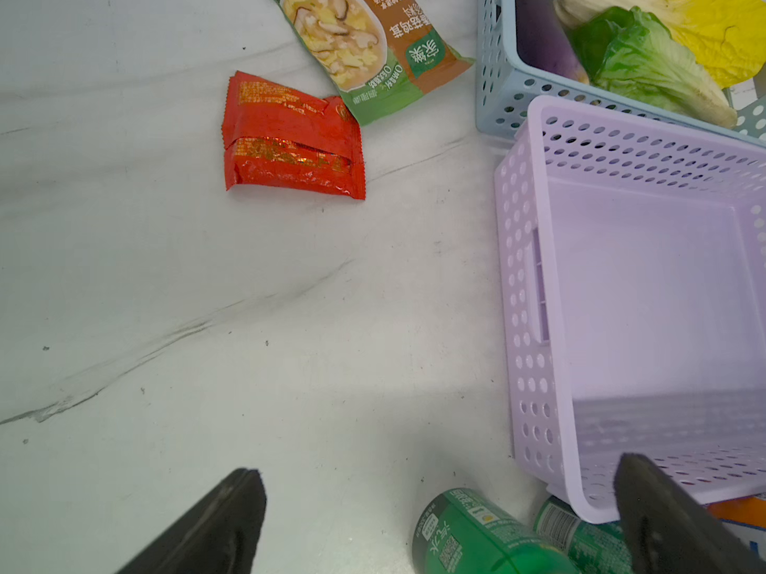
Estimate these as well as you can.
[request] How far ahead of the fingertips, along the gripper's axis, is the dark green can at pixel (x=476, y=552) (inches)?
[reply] 1.4 in more.
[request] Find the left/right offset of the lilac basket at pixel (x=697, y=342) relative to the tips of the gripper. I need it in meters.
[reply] Approximately 0.281 m right.
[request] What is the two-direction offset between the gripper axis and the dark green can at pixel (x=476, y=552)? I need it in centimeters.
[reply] It's 3.1 cm right and 10.4 cm down.
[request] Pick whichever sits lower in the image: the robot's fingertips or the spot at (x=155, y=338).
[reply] In the image, the robot's fingertips appear lower than the spot at (x=155, y=338).
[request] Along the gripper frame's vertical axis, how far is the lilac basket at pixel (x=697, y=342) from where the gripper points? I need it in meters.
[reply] Move the gripper 0.123 m down.
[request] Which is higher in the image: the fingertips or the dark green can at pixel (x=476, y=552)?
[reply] In the image, the fingertips appear higher than the dark green can at pixel (x=476, y=552).
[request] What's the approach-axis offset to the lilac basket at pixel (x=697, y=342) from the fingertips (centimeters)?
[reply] Approx. 22.5 cm.
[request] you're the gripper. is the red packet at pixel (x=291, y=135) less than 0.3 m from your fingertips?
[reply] yes
